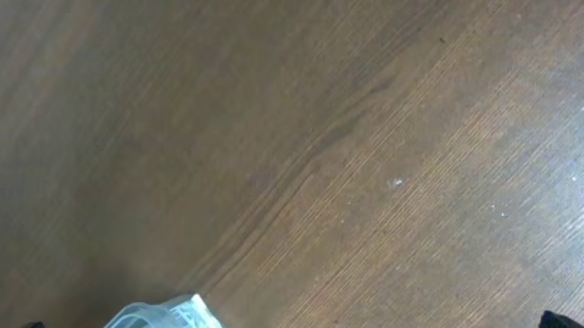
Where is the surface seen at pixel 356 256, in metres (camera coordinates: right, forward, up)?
(0.055, 0.405, -0.081)

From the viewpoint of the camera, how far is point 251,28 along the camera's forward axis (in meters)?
0.43

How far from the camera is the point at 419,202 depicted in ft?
1.30

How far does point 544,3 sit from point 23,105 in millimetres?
503

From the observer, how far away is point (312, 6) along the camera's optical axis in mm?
422

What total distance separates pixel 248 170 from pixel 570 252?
27.3 centimetres

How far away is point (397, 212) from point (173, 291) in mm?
223

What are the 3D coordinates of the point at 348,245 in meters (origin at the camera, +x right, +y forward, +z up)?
(0.049, 0.406, -0.071)

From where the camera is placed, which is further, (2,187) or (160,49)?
(2,187)

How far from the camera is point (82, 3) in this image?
0.48 metres

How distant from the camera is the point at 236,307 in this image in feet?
1.40

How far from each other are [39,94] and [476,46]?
429 mm

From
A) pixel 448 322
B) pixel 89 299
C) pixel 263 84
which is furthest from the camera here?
pixel 89 299

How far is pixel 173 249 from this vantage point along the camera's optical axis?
443mm

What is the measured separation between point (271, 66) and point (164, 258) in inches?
8.19

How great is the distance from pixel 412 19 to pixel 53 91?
0.36 metres

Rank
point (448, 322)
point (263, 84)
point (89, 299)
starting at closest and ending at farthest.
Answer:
1. point (448, 322)
2. point (263, 84)
3. point (89, 299)

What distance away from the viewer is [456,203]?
38.9 cm

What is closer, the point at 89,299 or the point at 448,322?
the point at 448,322

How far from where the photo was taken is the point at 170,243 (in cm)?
44.4

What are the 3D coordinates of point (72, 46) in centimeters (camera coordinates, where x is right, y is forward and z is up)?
(-22.7, 47.7, 12.1)

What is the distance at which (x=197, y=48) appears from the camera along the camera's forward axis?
445mm

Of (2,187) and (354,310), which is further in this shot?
(2,187)
